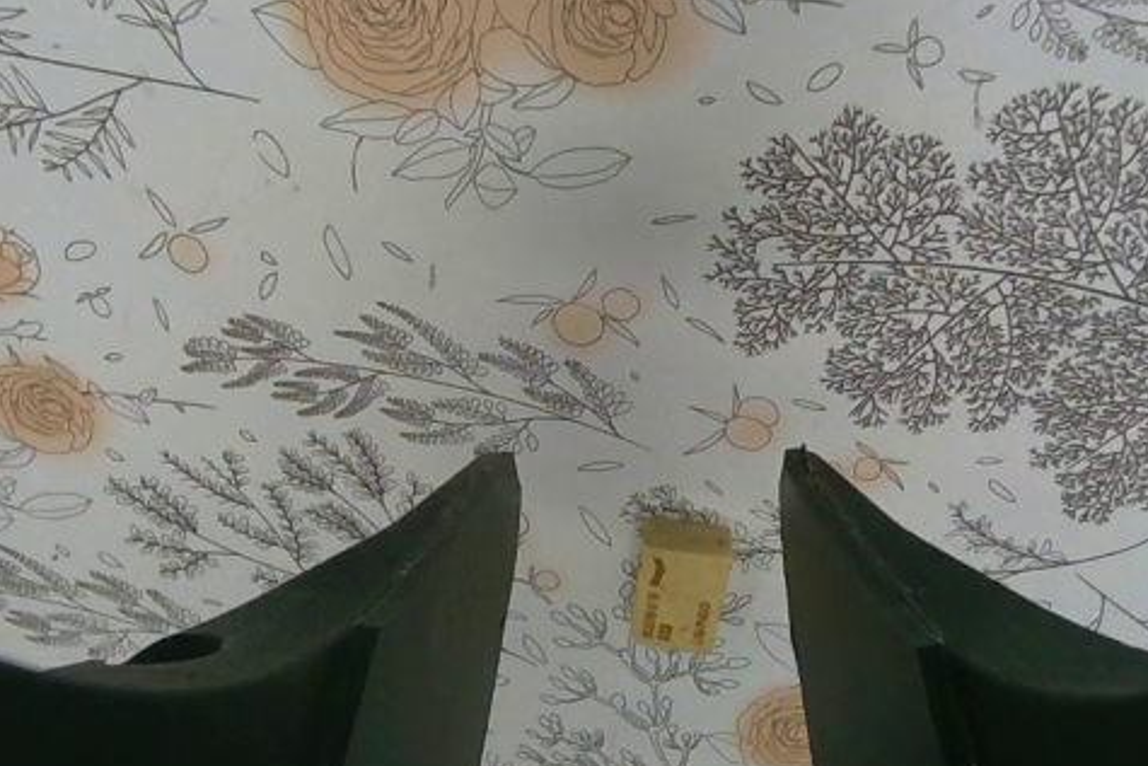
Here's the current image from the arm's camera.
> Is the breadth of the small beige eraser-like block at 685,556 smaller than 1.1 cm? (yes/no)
No.
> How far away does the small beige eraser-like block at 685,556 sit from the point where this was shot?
229 mm.
